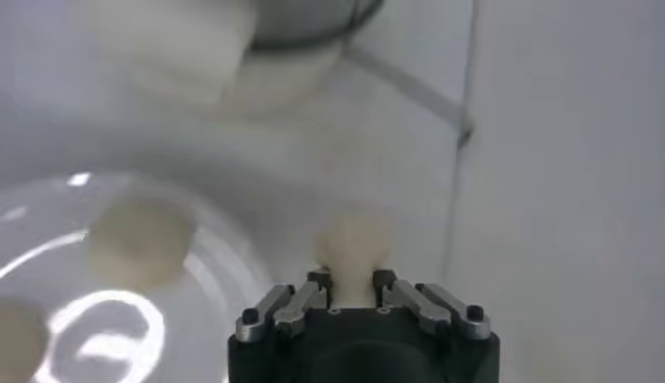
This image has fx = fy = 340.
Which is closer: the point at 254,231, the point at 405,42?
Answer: point at 254,231
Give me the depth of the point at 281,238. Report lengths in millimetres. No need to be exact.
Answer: 372
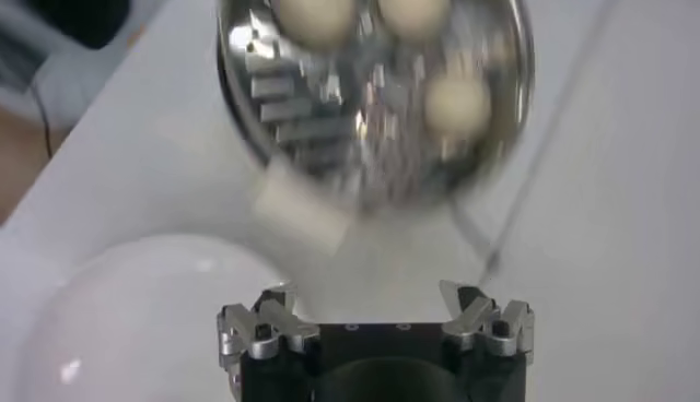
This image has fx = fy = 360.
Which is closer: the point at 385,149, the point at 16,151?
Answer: point at 385,149
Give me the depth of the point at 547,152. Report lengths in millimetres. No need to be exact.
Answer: 631
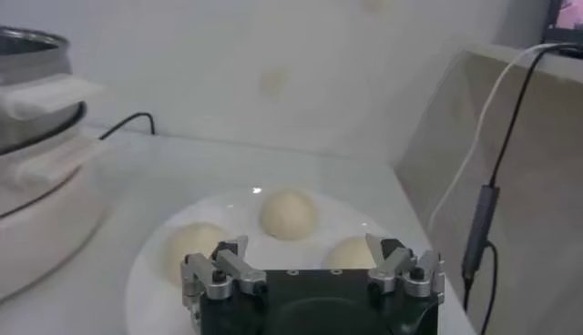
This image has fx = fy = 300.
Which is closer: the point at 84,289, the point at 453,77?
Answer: point at 84,289
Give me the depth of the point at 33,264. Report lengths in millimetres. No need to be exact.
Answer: 301
